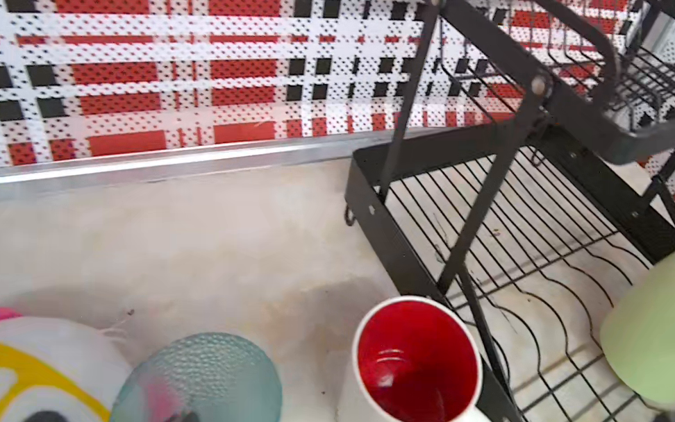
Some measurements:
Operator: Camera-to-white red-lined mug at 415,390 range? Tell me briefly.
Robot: It's about 358 mm away.
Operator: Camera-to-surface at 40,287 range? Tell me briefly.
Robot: It's about 399 mm away.
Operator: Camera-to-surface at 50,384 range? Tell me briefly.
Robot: It's about 273 mm away.
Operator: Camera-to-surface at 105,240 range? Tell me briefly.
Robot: It's about 432 mm away.
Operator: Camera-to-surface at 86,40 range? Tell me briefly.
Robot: It's about 445 mm away.
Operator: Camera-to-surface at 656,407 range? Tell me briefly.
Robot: It's about 366 mm away.
